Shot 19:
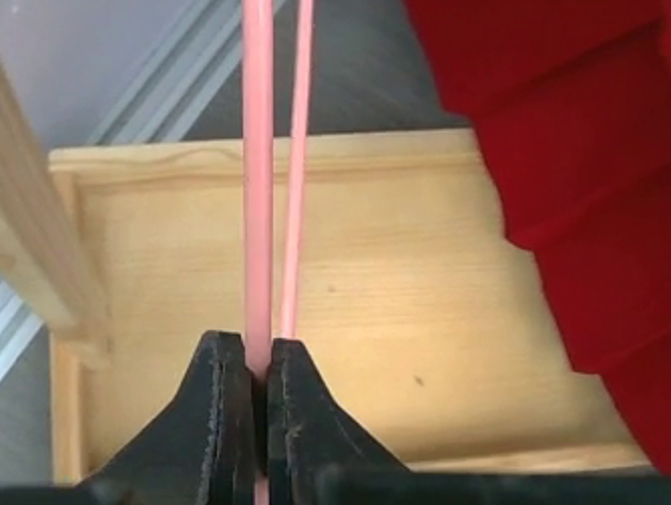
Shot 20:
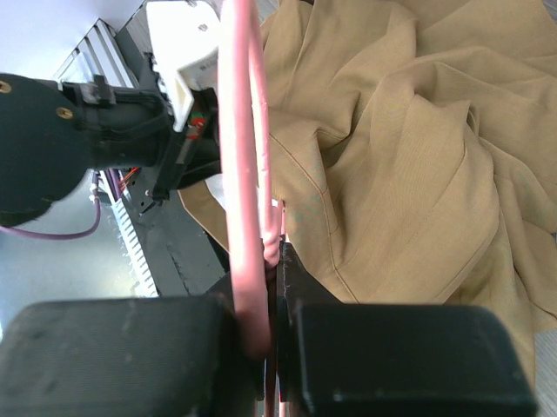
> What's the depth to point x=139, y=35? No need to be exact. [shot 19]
around 0.57 m
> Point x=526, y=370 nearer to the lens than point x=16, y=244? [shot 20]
yes
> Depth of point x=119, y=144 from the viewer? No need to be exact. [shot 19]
around 0.58 m
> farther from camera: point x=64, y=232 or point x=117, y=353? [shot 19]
point x=117, y=353
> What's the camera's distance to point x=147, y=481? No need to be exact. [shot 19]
around 0.08 m
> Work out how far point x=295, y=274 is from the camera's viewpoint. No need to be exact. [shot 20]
around 0.10 m
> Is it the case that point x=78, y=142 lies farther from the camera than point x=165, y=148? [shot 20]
no
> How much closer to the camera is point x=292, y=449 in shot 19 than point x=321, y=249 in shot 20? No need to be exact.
0.18 m
